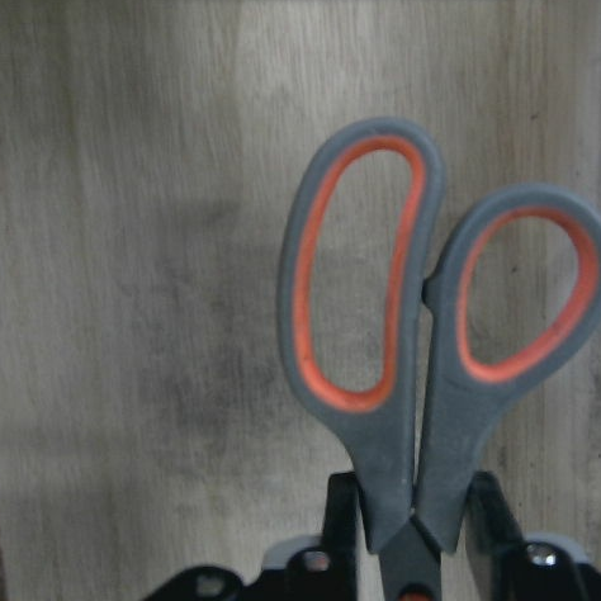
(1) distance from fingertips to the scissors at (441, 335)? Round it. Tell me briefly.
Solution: Something like 6 cm.
